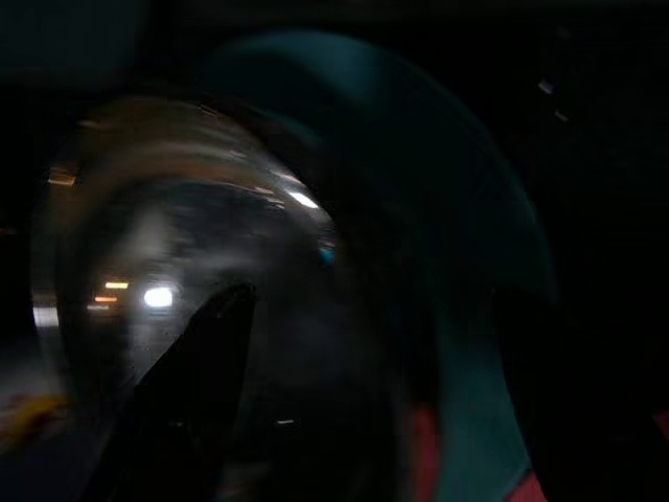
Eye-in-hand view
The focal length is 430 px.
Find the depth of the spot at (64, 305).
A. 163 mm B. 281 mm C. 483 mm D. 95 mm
A.
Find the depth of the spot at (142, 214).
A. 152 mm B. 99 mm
A.
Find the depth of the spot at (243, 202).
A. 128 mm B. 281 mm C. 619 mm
A.
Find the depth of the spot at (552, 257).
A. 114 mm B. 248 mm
A.
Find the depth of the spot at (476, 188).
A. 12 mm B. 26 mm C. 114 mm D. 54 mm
C.
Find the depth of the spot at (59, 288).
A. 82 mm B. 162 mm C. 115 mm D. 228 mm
B.
